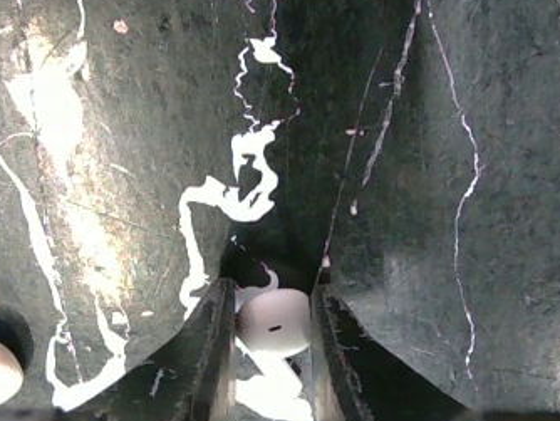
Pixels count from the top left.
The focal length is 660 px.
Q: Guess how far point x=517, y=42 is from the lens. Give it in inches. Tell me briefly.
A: Somewhere near 5.0 inches.
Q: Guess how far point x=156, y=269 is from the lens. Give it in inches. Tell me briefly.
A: Somewhere near 5.9 inches.
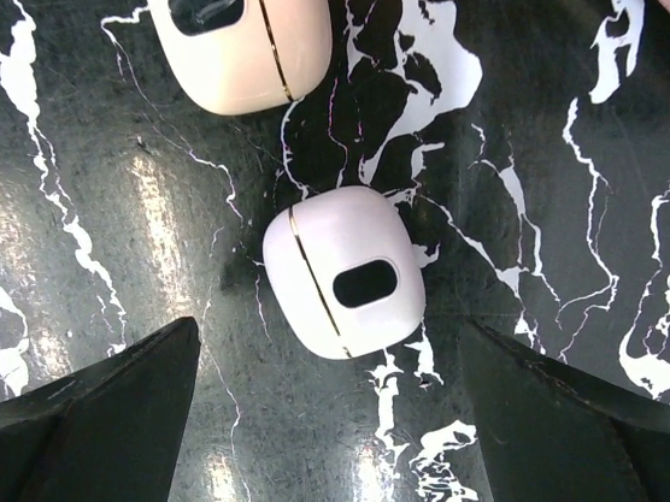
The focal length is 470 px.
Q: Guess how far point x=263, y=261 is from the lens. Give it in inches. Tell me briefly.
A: Somewhere near 6.4 inches.
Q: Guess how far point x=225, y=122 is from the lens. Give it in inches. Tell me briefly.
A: Somewhere near 5.8 inches.
